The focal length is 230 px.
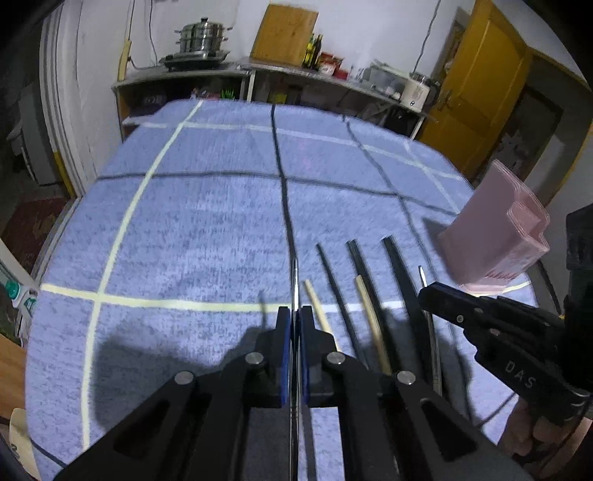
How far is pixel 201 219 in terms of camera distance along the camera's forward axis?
19.8cm

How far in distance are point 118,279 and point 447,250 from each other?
0.366 metres

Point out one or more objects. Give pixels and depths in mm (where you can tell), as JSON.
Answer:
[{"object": "metal counter", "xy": [230, 72], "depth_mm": 772}, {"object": "wooden board", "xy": [283, 33]}, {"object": "yellow door", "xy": [481, 96]}, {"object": "thin metal chopstick", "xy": [295, 281]}, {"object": "steel pot", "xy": [202, 37]}, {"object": "blue checked cloth", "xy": [208, 229], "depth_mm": 194}]

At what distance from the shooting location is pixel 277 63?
0.963 meters

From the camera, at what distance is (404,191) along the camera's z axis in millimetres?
313

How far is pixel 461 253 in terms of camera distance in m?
0.232

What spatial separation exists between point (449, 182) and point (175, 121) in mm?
578

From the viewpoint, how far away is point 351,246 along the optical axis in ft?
0.728

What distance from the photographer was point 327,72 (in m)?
1.046

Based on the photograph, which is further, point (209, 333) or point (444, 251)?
point (444, 251)

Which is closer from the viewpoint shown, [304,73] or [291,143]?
[291,143]

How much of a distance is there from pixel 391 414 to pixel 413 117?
5.349 feet

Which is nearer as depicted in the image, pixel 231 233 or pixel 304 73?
pixel 231 233

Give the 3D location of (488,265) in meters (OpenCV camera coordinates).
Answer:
(0.226, 0.013, 0.192)

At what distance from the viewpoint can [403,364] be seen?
6.22 inches

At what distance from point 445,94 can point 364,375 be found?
1.669 m

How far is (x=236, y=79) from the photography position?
33.19 inches

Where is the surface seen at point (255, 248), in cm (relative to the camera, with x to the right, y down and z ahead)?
(-3.2, -0.5, 19.4)
